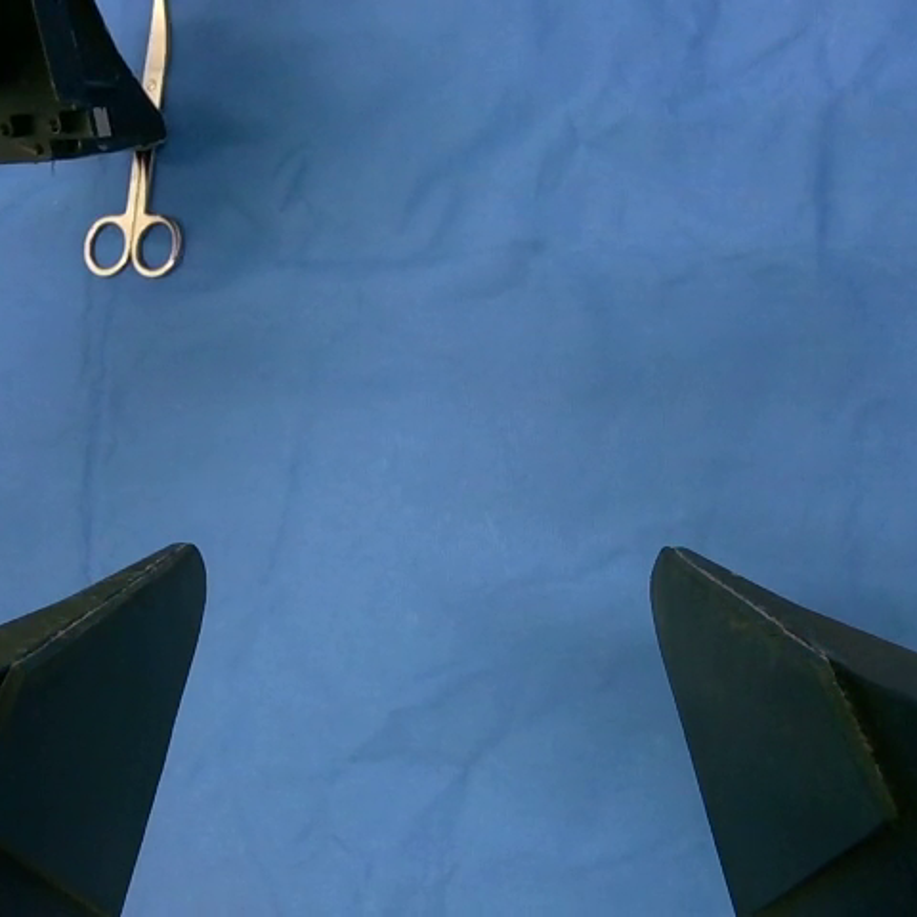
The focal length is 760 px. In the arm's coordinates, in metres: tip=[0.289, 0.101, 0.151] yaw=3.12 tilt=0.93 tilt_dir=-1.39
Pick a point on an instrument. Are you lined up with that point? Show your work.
Instrument: at (136, 220)
Spot straight below the gripper: (519, 518)
Gap right in the picture ≈ -0.174 m
Gap up in the picture ≈ 0.132 m
Picture right, in the arm's axes = (cos(yaw), sin(yaw)) = (cos(3.12), sin(3.12)) = (-1.000, 0.022)
Picture up, in the arm's axes = (-sin(yaw), cos(yaw)) = (-0.022, -1.000)
Move = gap right × picture right + gap up × picture up = -0.174 × (-1.000, 0.022) + 0.132 × (-0.022, -1.000) = (0.171, -0.136) m
Goal = tip + move = (0.289, 0.101) + (0.171, -0.136) = (0.460, -0.035) m
Length of the move = √(0.171² + (-0.136)²) = 0.218 m
Lined up (within 0.02 m)? 0.218 ≥ 0.02, so no
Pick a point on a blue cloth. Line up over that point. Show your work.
Blue cloth: at (553, 291)
Spot straight below the gripper: (519, 518)
Gap right in the picture ≈ 0.013 m
Gap up in the picture ≈ 0.088 m
Picture right, in the arm's axes = (cos(yaw), sin(yaw)) = (cos(3.12), sin(3.12)) = (-1.000, 0.022)
Picture up, in the arm's axes = (-sin(yaw), cos(yaw)) = (-0.022, -1.000)
Move = gap right × picture right + gap up × picture up = 0.013 × (-1.000, 0.022) + 0.088 × (-0.022, -1.000) = (-0.015, -0.088) m
Goal = tip + move = (0.289, 0.101) + (-0.015, -0.088) = (0.274, 0.013) m
Length of the move = √((-0.015)² + (-0.088)²) = 0.089 m
Lined up already (within 0.02 m)? 0.089 ≥ 0.02, so no
